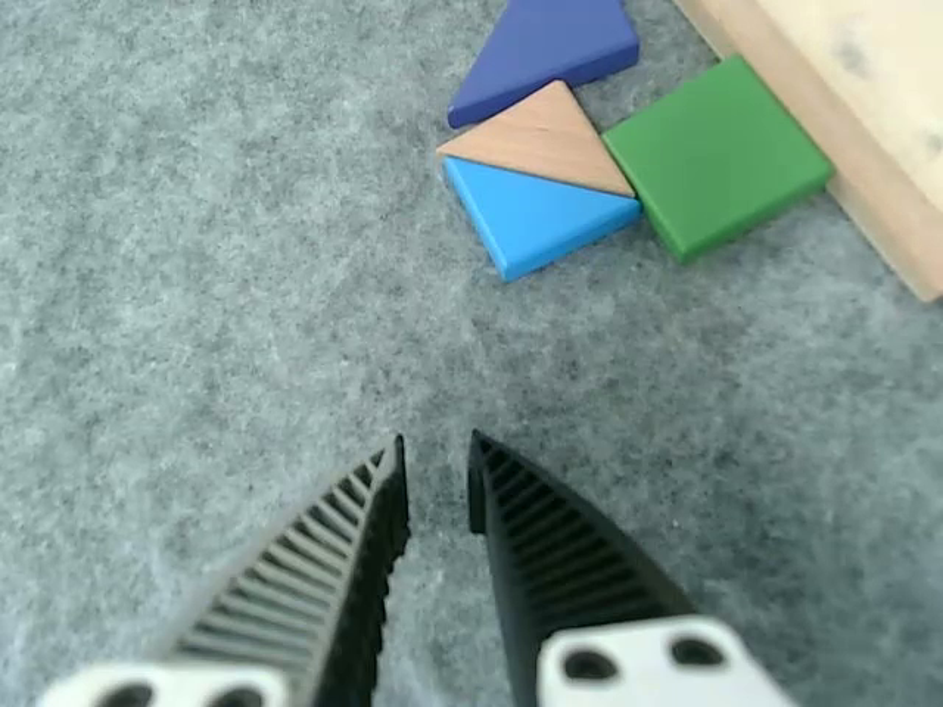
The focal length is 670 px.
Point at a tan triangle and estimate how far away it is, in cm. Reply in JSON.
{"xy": [541, 136], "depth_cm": 15.4}
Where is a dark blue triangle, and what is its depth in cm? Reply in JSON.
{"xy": [548, 44], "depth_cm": 16.1}
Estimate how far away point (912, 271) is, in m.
0.14
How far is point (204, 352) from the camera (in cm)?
16.6
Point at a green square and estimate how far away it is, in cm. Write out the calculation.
Pixel: (718, 155)
Edge pixels: (641, 201), (789, 114)
Size in pixels = √((789 − 641)² + (201 − 114)²) = 172 px
Real size ≈ 3.7 cm
Depth = focal length × real size / size in pixels = 670 × 3.7 / 172 = 14.4 cm
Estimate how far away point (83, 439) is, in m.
0.17
